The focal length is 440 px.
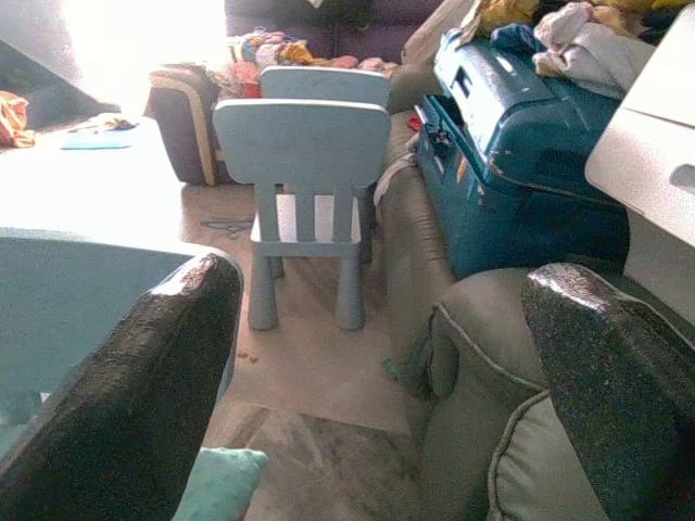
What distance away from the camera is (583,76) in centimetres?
64.4

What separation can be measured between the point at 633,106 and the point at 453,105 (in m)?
0.515

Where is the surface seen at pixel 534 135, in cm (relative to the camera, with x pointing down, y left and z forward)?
(-14.4, -24.2, 56.4)

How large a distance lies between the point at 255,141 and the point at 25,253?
0.568 m

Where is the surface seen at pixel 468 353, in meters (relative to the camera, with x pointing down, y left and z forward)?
(0.123, -0.142, 0.510)

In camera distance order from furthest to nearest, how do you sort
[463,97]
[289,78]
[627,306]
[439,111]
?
[289,78] > [439,111] > [463,97] > [627,306]

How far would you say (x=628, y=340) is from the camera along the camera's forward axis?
67 millimetres

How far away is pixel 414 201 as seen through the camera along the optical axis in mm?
1013

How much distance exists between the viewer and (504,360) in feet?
1.462

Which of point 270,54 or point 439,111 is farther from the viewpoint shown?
point 270,54

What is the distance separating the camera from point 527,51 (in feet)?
2.637

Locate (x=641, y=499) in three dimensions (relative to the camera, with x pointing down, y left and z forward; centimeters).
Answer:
(3.8, -4.5, 6.6)

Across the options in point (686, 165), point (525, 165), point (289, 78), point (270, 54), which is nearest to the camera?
point (686, 165)

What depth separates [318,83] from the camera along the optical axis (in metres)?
1.239

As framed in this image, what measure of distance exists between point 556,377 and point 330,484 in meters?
0.933

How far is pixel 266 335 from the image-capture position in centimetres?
125.0

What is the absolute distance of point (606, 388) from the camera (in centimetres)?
7.1

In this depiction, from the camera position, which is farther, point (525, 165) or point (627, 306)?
point (525, 165)

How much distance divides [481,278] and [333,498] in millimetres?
590

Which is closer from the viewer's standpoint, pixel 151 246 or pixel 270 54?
pixel 151 246

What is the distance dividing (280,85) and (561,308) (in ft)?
4.189

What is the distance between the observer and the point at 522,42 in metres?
0.797

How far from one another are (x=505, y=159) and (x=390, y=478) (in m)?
0.695
